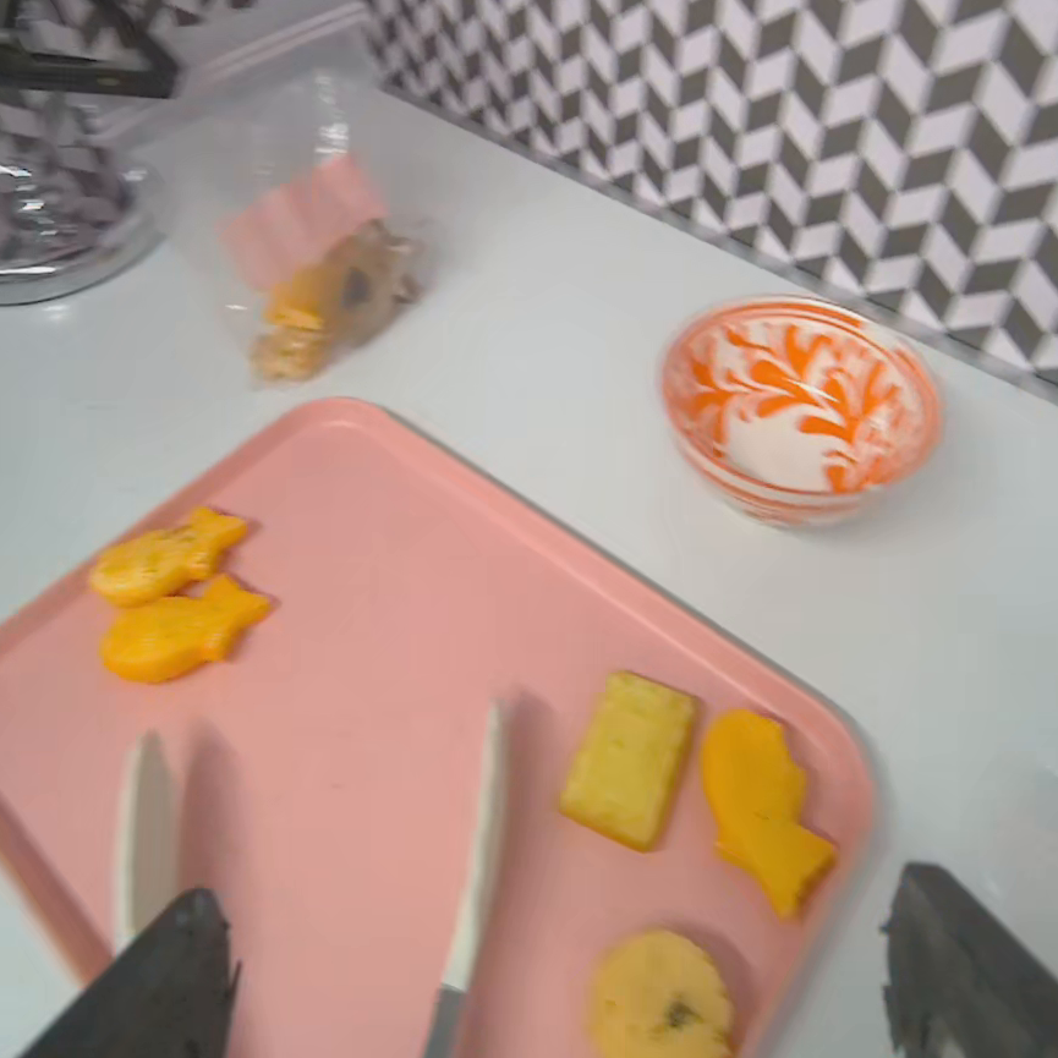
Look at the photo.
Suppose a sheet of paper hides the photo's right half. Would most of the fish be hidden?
Yes
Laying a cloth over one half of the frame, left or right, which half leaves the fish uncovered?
Left
